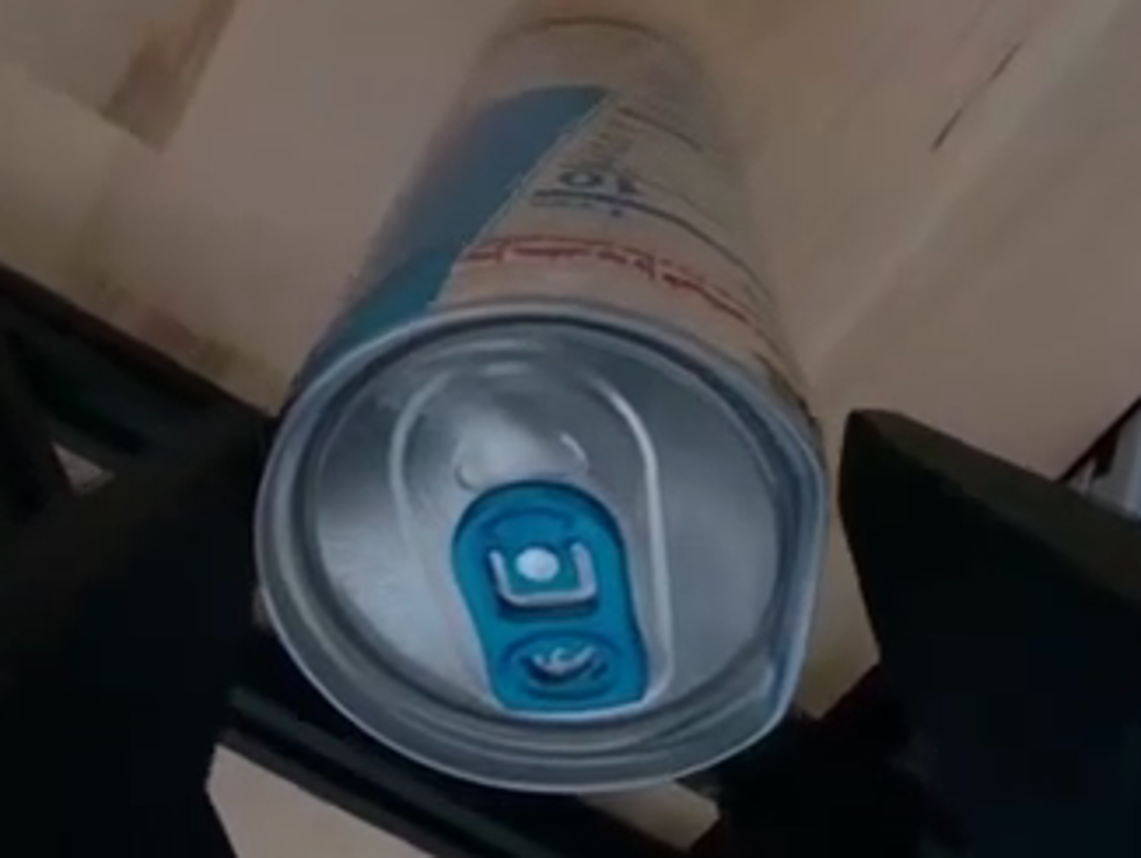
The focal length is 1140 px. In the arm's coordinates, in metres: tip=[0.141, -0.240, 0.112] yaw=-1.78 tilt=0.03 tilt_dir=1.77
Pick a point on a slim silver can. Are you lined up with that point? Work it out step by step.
Slim silver can: at (544, 488)
Where the gripper would land: (577, 468)
Offset right in the picture ≈ -0.004 m
Offset up in the picture ≈ 0.004 m
Picture right, in the arm's axes = (cos(yaw), sin(yaw)) = (cos(-1.78), sin(-1.78)) = (-0.208, -0.978)
Picture up, in the arm's axes = (-sin(yaw), cos(yaw)) = (0.978, -0.208)
Move = offset right × picture right + offset up × picture up = -0.004 × (-0.208, -0.978) + 0.004 × (0.978, -0.208) = (0.005, 0.003) m
Target = tip + move = (0.141, -0.240) + (0.005, 0.003) = (0.146, -0.237) m
Length of the move = √(0.005² + 0.003²) = 0.006 m
Lined up (within 0.02 m)? 0.006 < 0.02, so yes
